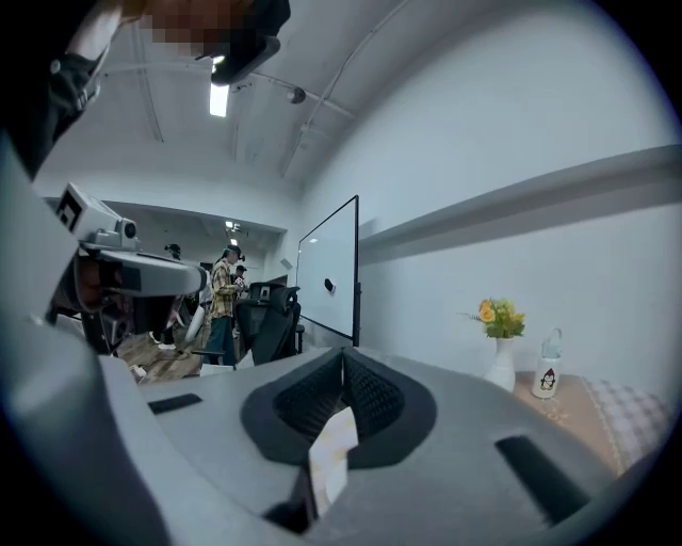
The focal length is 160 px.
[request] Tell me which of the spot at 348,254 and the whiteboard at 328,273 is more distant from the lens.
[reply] whiteboard at 328,273
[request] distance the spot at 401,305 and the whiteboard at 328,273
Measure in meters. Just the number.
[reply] 0.57
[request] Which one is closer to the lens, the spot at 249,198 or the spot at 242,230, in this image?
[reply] spot at 249,198
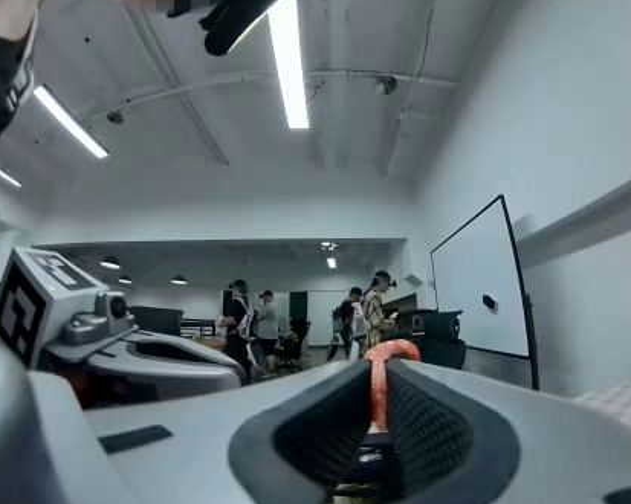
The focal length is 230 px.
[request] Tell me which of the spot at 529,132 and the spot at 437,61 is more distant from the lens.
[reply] spot at 437,61
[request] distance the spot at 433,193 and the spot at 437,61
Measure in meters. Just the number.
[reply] 1.39
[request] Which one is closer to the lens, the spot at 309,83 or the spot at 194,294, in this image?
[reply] spot at 309,83
